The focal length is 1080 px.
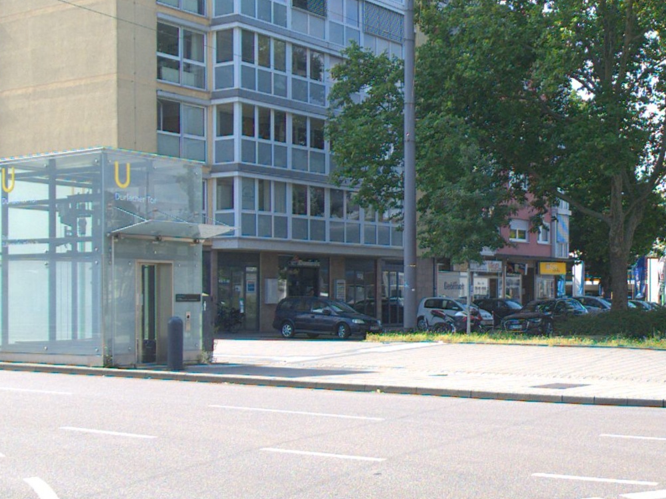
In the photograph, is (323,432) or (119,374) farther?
(119,374)

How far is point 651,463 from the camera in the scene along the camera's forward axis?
917 centimetres

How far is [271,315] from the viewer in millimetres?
45955

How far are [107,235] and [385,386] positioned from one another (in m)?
7.76

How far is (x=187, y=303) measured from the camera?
24611 mm

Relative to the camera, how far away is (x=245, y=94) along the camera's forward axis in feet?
142

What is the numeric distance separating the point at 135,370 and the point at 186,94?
21.7 metres

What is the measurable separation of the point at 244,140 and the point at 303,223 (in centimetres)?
450

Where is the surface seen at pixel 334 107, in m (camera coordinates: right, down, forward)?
(0.06, -4.94, 39.89)

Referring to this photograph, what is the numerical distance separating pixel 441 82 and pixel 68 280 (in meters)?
18.6

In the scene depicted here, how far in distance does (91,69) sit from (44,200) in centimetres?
1783

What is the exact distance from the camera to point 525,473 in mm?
8763

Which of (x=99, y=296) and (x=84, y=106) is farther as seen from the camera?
(x=84, y=106)

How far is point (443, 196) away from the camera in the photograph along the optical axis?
33.3 meters

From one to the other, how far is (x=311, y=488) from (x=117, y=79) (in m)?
33.6

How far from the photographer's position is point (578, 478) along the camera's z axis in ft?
27.9

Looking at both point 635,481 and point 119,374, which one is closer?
point 635,481

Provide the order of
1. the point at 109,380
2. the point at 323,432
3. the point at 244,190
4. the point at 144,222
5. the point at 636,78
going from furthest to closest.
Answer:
1. the point at 244,190
2. the point at 636,78
3. the point at 144,222
4. the point at 109,380
5. the point at 323,432

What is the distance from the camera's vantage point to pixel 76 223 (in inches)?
933

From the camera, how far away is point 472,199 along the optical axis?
106 feet

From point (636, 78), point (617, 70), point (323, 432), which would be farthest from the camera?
point (636, 78)

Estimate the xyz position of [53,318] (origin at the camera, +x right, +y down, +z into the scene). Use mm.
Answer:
(-5970, 1442, 24007)

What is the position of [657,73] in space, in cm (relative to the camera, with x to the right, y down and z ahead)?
(1189, -620, 3882)
